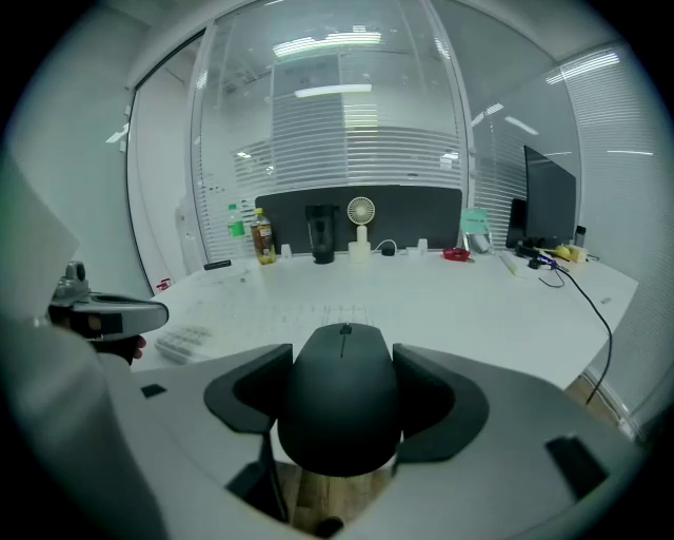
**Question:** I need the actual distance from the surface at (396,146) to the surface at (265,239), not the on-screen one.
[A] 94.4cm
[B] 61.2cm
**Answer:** [B] 61.2cm

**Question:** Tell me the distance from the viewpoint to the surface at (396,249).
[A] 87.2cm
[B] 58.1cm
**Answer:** [B] 58.1cm

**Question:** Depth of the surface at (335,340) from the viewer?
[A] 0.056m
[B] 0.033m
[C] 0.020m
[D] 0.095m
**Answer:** [D] 0.095m

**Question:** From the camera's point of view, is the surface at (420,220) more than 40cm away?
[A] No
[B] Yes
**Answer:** [B] Yes

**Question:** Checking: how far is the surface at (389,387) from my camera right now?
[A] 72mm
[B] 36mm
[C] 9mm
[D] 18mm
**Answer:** [A] 72mm

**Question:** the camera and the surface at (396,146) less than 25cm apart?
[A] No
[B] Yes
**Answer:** [A] No

